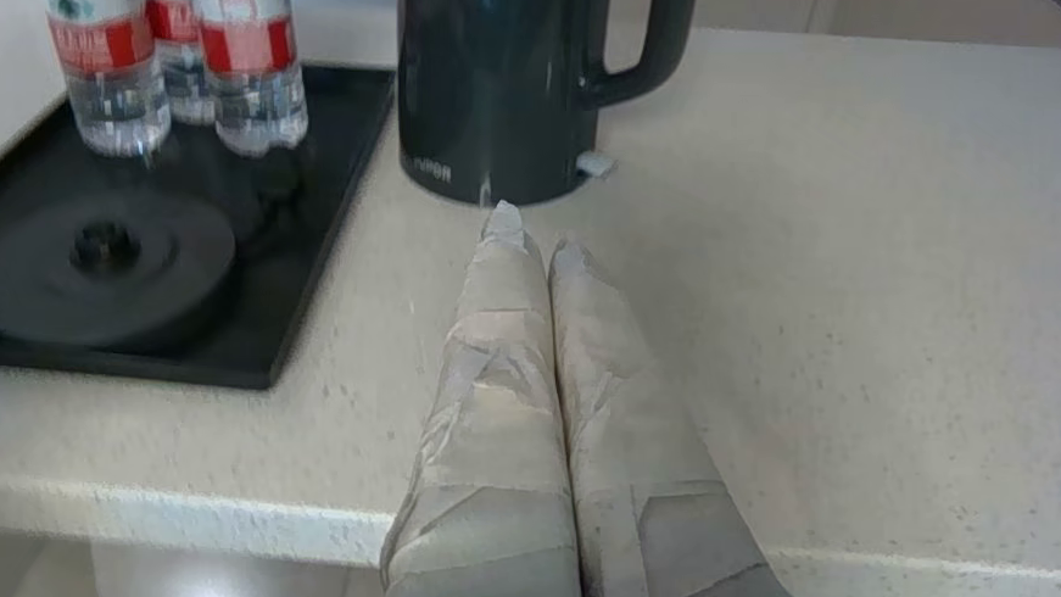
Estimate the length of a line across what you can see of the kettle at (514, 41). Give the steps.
True span: about 17.2 cm
Opposite edges: (398, 41), (686, 41)
Apparent span = 686 - 398 = 288 px
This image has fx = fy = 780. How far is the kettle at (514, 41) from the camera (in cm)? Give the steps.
Depth = focal length * true span / apparent span = 780 * 17.2 / 288 = 46.6 cm
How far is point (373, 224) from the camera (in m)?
0.49
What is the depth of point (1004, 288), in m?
0.45
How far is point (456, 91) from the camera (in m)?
0.47
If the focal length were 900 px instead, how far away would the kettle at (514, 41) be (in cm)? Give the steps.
Depth = focal length * true span / apparent span = 900 * 17.2 / 288 = 53.8 cm
